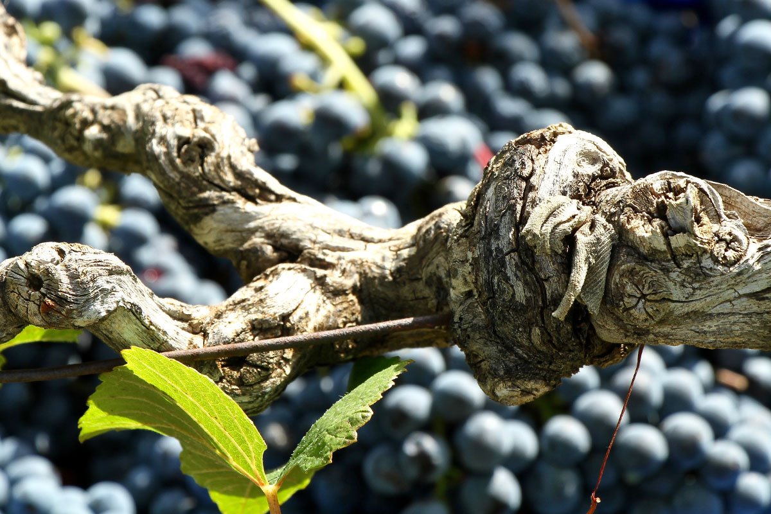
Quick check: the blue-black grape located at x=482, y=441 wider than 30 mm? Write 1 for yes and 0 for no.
0
